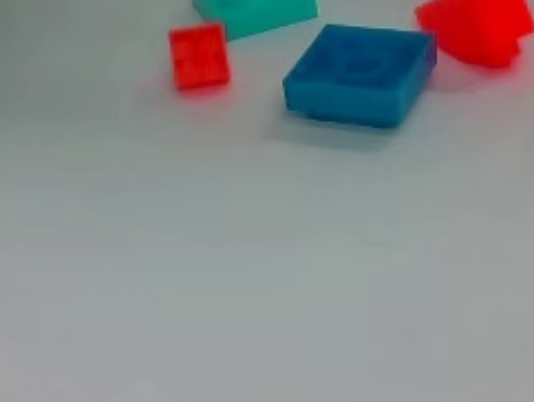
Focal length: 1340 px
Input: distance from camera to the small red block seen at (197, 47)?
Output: around 37.8 cm
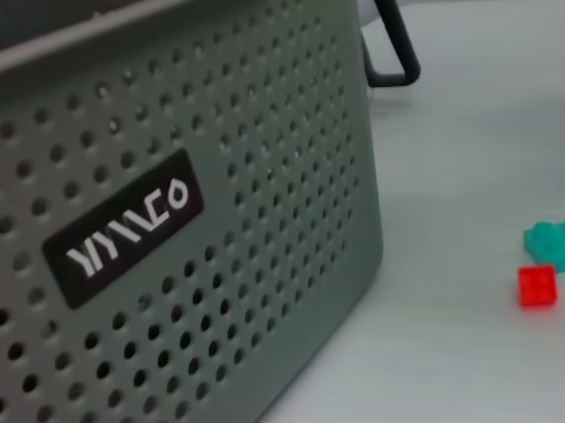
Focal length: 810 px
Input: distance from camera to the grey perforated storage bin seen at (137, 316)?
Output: around 23.7 cm
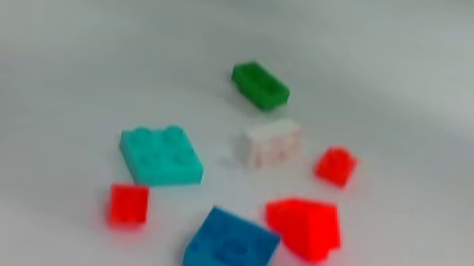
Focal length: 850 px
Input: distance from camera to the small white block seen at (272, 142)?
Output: around 41.1 cm
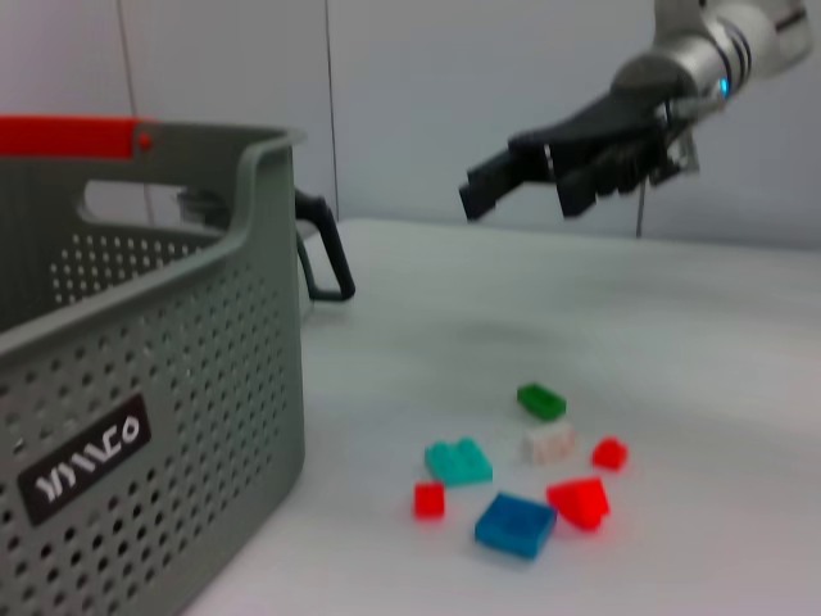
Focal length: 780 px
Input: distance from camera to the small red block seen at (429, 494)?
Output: around 40.5 cm
